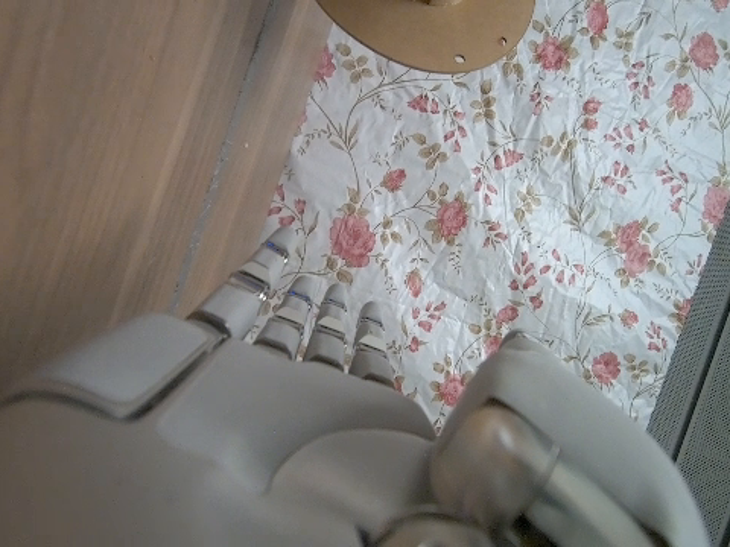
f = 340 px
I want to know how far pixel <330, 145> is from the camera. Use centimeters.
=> approximately 55.7 centimeters
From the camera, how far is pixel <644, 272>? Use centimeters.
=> approximately 65.5 centimeters
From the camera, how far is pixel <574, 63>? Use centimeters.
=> approximately 61.7 centimeters
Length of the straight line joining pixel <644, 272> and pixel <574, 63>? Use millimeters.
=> approximately 378 millimeters
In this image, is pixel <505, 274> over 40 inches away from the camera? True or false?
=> false
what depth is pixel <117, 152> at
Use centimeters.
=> approximately 15.8 centimeters
